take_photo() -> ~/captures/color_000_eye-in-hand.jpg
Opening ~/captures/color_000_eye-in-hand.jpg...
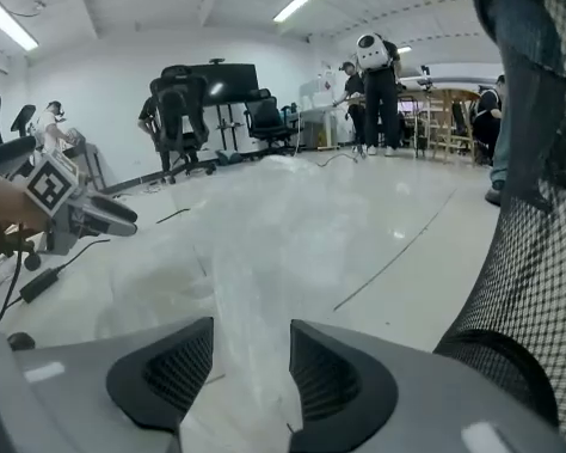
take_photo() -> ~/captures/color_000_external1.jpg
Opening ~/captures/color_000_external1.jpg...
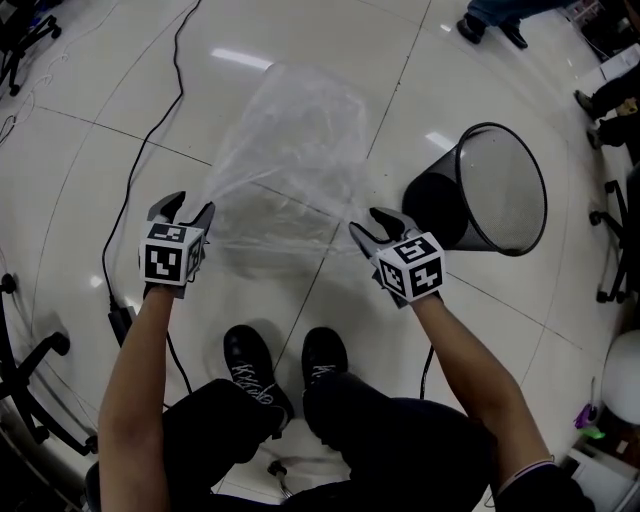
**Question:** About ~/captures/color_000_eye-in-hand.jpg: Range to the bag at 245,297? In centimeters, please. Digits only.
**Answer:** 24.4

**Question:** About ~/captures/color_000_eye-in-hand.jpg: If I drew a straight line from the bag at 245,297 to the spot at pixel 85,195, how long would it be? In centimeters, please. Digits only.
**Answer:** 32.7

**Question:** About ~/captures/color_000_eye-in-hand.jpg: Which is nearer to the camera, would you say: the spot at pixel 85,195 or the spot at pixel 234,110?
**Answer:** spot at pixel 85,195

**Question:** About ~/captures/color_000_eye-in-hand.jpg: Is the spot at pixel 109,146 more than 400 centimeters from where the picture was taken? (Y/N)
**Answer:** N

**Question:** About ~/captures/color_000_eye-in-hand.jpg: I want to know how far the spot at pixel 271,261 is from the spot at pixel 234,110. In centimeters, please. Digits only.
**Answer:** 344.1

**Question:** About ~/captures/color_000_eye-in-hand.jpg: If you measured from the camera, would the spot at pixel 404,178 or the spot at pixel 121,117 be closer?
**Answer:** spot at pixel 404,178

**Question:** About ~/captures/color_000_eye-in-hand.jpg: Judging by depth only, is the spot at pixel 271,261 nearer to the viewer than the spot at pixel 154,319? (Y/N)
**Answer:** N

